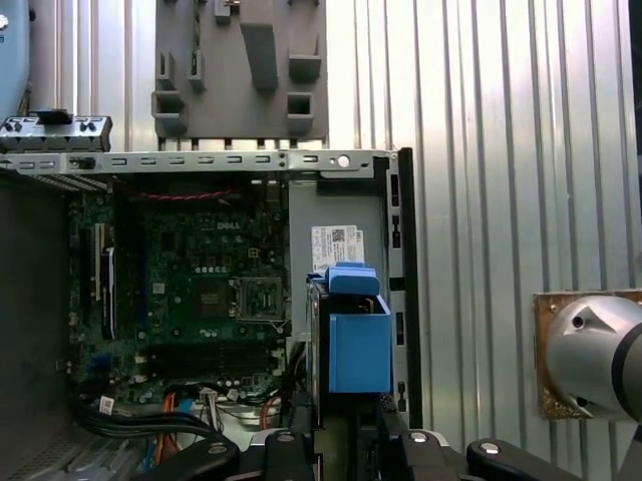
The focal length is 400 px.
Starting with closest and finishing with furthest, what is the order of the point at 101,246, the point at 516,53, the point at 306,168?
1. the point at 306,168
2. the point at 101,246
3. the point at 516,53

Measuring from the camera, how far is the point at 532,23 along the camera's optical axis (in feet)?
1.691

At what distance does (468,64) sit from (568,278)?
0.992ft

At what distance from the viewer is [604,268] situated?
50.8 centimetres

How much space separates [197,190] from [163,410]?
23.6 centimetres

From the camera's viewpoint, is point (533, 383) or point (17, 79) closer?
point (17, 79)

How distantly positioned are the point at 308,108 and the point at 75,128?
0.774 feet

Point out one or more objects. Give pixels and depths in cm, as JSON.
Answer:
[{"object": "power supply", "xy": [331, 214], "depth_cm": 32.9}]

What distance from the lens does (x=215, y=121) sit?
18.72 inches

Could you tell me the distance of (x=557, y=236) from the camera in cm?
50.5

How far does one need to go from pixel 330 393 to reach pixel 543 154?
1.629 feet

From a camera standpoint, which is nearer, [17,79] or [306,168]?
[306,168]

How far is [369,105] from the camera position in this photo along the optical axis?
0.495 metres

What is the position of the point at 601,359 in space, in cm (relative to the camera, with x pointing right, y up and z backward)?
(30.0, -12.3, -42.0)

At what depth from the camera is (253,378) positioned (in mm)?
454

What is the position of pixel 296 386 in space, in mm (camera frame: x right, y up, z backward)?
(-27, -155, -434)

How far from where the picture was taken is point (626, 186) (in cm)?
51.4

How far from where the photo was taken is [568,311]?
0.482m
